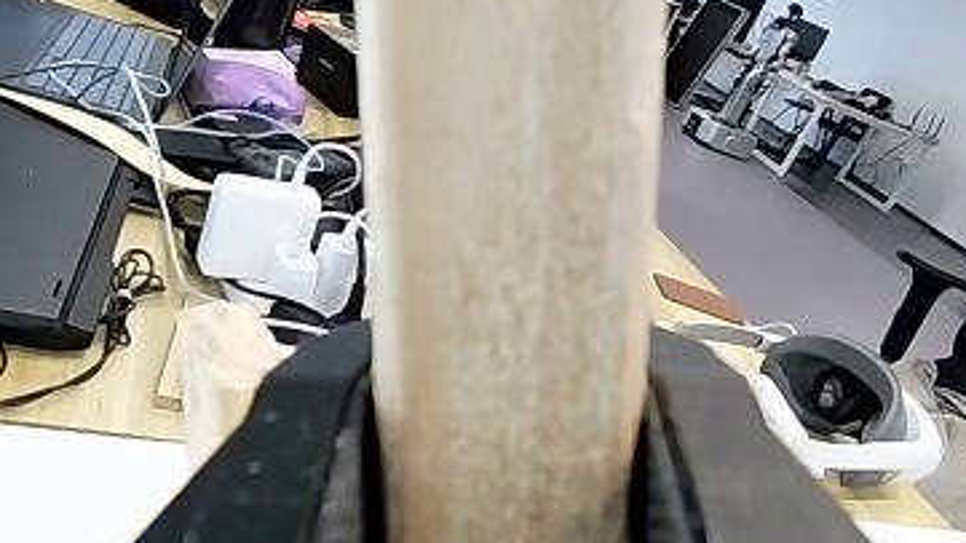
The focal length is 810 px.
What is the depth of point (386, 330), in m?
0.069
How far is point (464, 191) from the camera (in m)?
0.066
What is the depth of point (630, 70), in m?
0.065
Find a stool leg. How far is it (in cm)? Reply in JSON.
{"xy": [512, 52], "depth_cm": 6.4}
